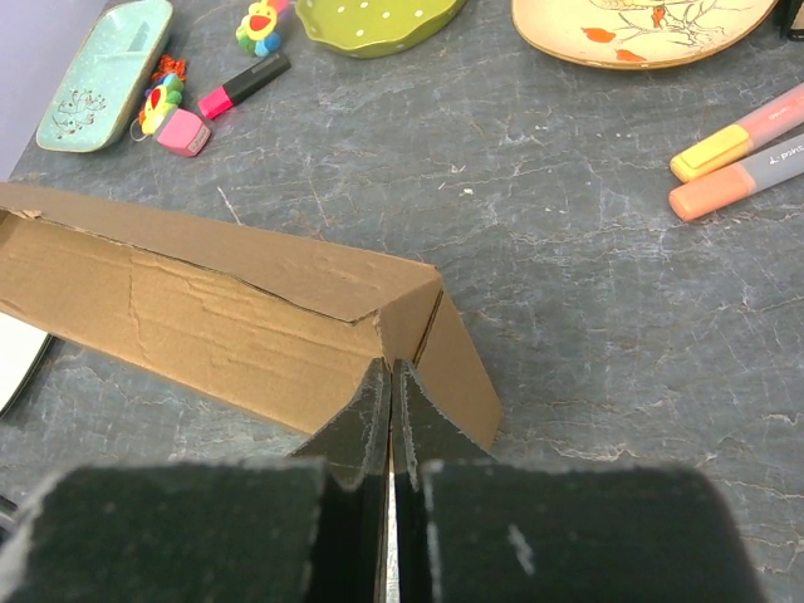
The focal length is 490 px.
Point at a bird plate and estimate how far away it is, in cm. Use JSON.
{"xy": [609, 34], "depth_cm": 38.2}
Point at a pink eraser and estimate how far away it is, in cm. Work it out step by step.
Pixel: (182, 132)
Edges: (171, 151), (195, 114)
Span in the image = sqrt((195 - 171)^2 + (151 - 114)^2) = 44 px
Actual span: about 4.5 cm
Depth = focal length * actual span / span in the image = 490 * 4.5 / 44 = 50.1 cm
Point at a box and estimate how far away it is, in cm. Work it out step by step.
Pixel: (266, 320)
Edges: (230, 402), (264, 231)
Span in the image = sqrt((264 - 230)^2 + (402 - 231)^2) = 174 px
Actual span: about 6.7 cm
Depth = focal length * actual span / span in the image = 490 * 6.7 / 174 = 18.9 cm
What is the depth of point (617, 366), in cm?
30.8
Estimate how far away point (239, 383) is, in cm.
18.0
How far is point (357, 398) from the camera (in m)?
0.110
